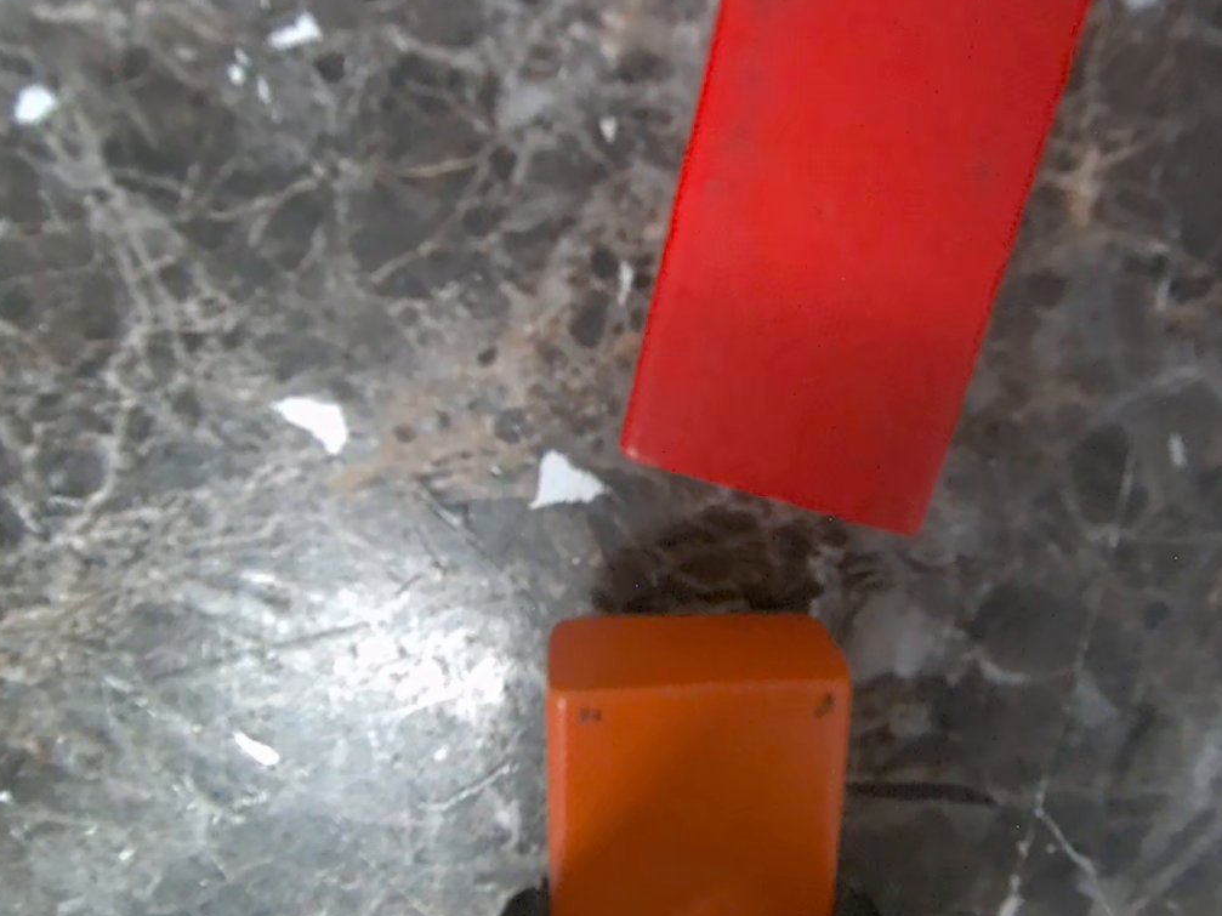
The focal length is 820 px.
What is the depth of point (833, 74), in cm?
6.8
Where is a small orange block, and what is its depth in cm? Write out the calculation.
Pixel: (694, 709)
Endpoints: (552, 893), (834, 893)
Apparent span = 834 − 552 = 282 px
Real span ≈ 2.8 cm
Distance = focal length × real span / apparent span = 820 × 2.8 / 282 = 8.1 cm
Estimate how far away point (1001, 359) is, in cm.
8.6
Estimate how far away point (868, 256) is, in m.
0.071
